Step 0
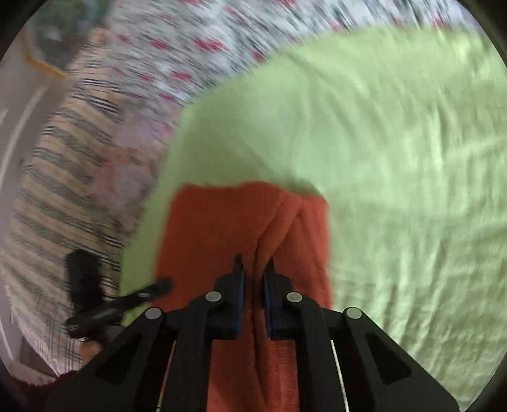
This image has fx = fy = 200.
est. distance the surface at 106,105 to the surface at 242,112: 507 mm
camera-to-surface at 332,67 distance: 170 mm
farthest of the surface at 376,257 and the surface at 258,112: the surface at 258,112
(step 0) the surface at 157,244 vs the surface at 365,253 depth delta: 263 mm
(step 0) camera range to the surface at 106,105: 430 mm
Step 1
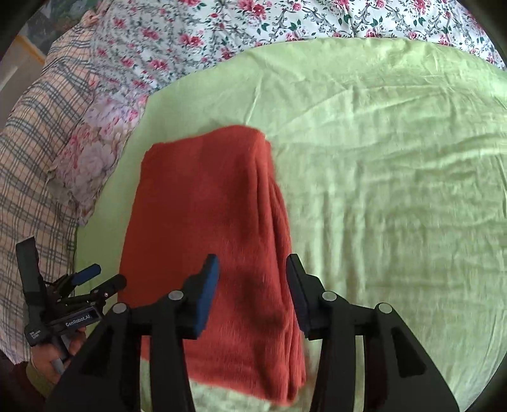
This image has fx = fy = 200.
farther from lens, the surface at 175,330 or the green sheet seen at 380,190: the green sheet seen at 380,190
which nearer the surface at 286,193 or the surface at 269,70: the surface at 286,193
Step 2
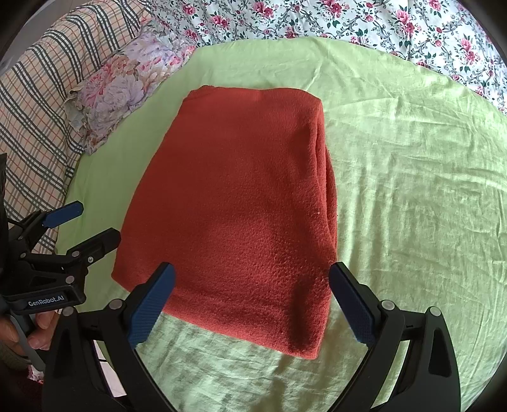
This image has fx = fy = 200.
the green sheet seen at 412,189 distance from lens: 171 mm
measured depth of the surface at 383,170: 195 mm
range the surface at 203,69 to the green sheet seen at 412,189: 490 mm
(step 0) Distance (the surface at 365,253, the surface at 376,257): 11 mm
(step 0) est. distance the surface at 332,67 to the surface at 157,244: 458 mm
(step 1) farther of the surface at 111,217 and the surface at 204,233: the surface at 111,217
